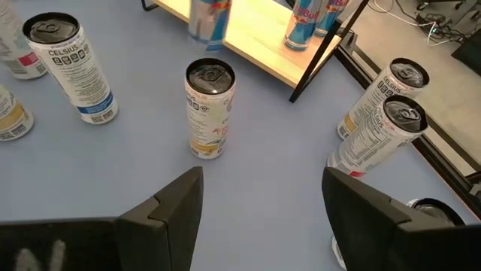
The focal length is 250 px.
What two moves in the plane perpendicular to the gripper's axis would put the TCP in line with the white can at (403, 78)? Round it. 20 centimeters to the right and 1 centimeter up
how far r the fingers from the blue canned beverage at (299, 25)
Round it. 41 centimeters
Suppose you drive the end effector forward by 50 centimeters. Would you still come up short of the white can at (403, 78)? No
